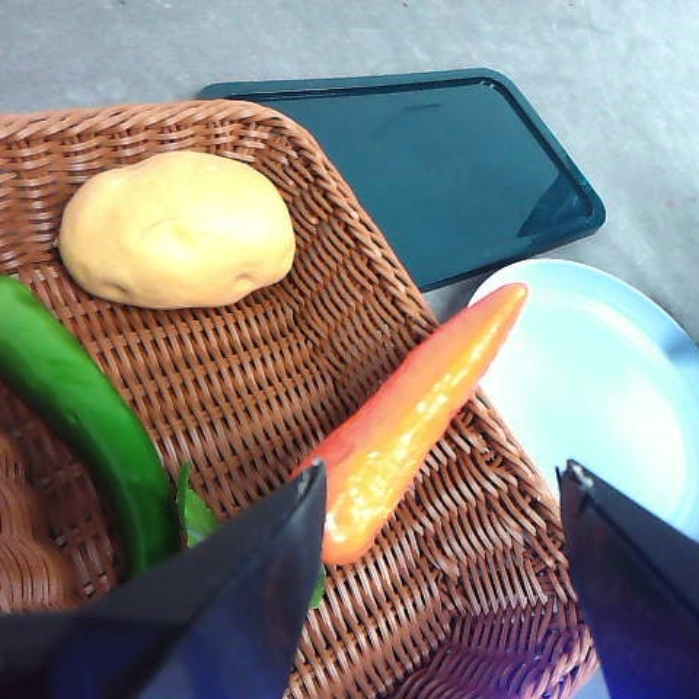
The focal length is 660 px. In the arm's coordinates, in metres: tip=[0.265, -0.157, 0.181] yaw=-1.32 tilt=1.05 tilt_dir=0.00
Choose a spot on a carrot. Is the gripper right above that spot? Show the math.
Carrot: pixel (373, 455)
Where the gripper would land: (271, 656)
Error right in the picture ≈ 0.016 m
Error up in the picture ≈ 0.057 m
Picture right, in the arm's axes = (cos(yaw), sin(yaw)) = (cos(-1.32), sin(-1.32)) = (0.248, -0.969)
Picture up, in the arm's axes = (-sin(yaw), cos(yaw)) = (0.969, 0.248)
Move = error right × picture right + error up × picture up = 0.016 × (0.248, -0.969) + 0.057 × (0.969, 0.248) = (0.059, -0.001) m
Goal = tip + move = (0.265, -0.157) + (0.059, -0.001) = (0.324, -0.158) m
Distance to move = √(0.059² + (-0.001)²) = 0.059 m
Lined up (within 0.02 m)? 0.059 ≥ 0.02, so no
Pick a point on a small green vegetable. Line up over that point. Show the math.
Small green vegetable: pixel (18, 338)
Where the gripper would land: (271, 656)
Error right in the picture ≈ -0.113 m
Error up in the picture ≈ 0.089 m
Picture right, in the arm's axes = (cos(yaw), sin(yaw)) = (cos(-1.32), sin(-1.32)) = (0.248, -0.969)
Picture up, in the arm's axes = (-sin(yaw), cos(yaw)) = (0.969, 0.248)
Move = error right × picture right + error up × picture up = -0.113 × (0.248, -0.969) + 0.089 × (0.969, 0.248) = (0.058, 0.132) m
Goal = tip + move = (0.265, -0.157) + (0.058, 0.132) = (0.323, -0.025) m
Distance to move = √(0.058² + 0.132²) = 0.144 m
Lined up to begin with (within 0.02 m)? 0.144 ≥ 0.02, so no
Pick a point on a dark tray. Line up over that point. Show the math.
Dark tray: pixel (468, 182)
Where the gripper would land: (271, 656)
Error right in the picture ≈ 0.087 m
Error up in the picture ≈ 0.311 m
Picture right, in the arm's axes = (cos(yaw), sin(yaw)) = (cos(-1.32), sin(-1.32)) = (0.248, -0.969)
Picture up, in the arm's axes = (-sin(yaw), cos(yaw)) = (0.969, 0.248)
Move = error right × picture right + error up × picture up = 0.087 × (0.248, -0.969) + 0.311 × (0.969, 0.248) = (0.323, -0.007) m
Goal = tip + move = (0.265, -0.157) + (0.323, -0.007) = (0.588, -0.164) m
Distance to move = √(0.323² + (-0.007)²) = 0.323 m
Lined up to begin with (within 0.02 m)? 0.323 ≥ 0.02, so no
